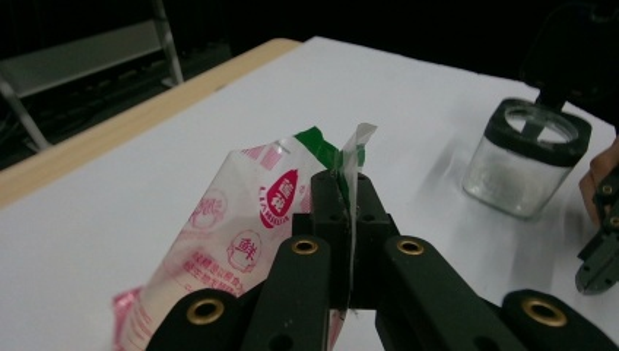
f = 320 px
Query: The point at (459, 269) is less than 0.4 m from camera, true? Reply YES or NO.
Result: YES
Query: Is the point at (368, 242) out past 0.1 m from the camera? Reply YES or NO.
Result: NO
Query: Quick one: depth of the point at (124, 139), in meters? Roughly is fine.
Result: 0.41 m from the camera.
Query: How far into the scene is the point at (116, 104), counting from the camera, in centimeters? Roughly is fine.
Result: About 180 cm.
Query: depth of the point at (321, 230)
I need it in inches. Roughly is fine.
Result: That's 3 in.
